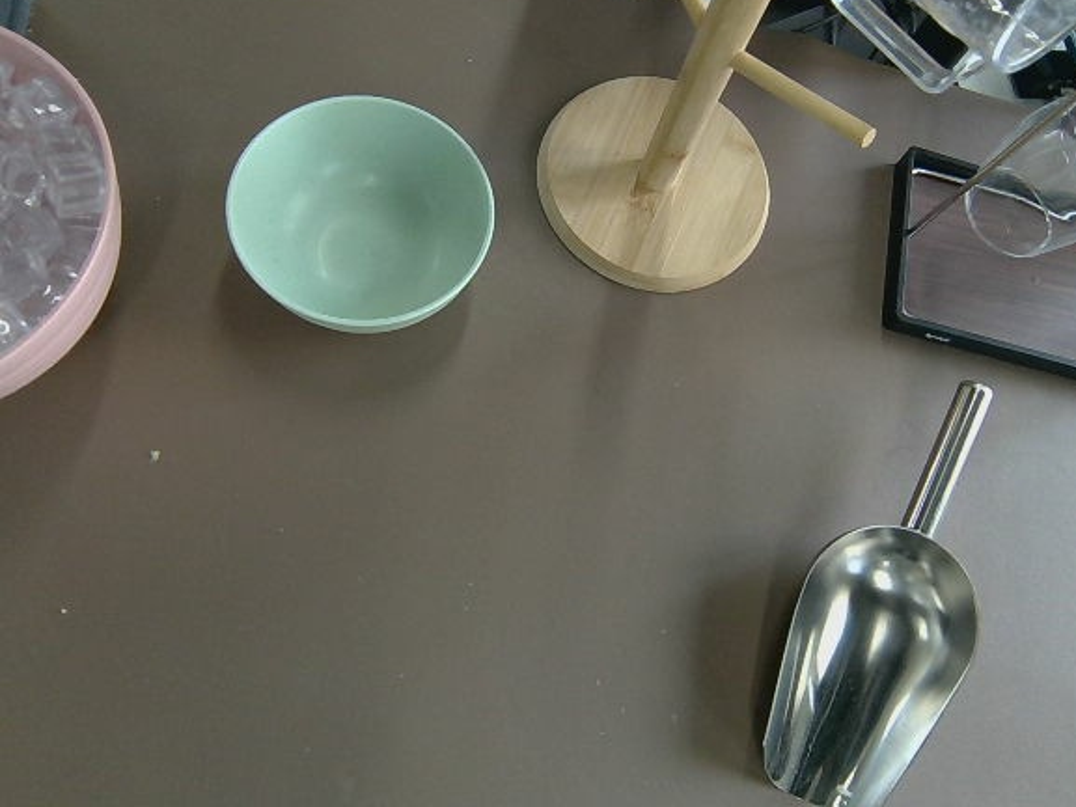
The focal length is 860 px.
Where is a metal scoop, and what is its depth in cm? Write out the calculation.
Location: (884, 625)
Edge pixels: (813, 566), (976, 621)
Apparent size = √((976 − 813)² + (621 − 566)²) = 172 px
Actual size ≈ 8.9 cm
Depth = focal length × actual size / apparent size = 860 × 8.9 / 172 = 44.5 cm
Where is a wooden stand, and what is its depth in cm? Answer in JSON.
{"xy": [653, 174], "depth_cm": 51.9}
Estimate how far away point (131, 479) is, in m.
0.433
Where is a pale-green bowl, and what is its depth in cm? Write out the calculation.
Location: (358, 196)
Edge pixels: (274, 297), (447, 125)
Apparent size = √((447 − 274)² + (297 − 125)²) = 244 px
Actual size ≈ 13.2 cm
Depth = focal length × actual size / apparent size = 860 × 13.2 / 244 = 46.5 cm
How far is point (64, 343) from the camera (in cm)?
39.0
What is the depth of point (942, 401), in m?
0.541
